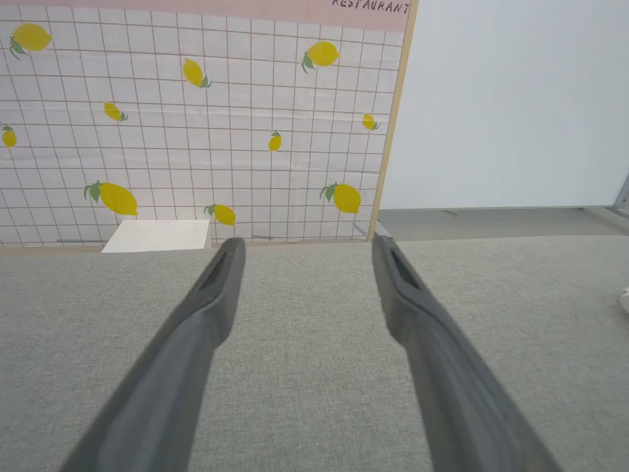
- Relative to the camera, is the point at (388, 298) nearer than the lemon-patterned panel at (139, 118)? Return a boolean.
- true
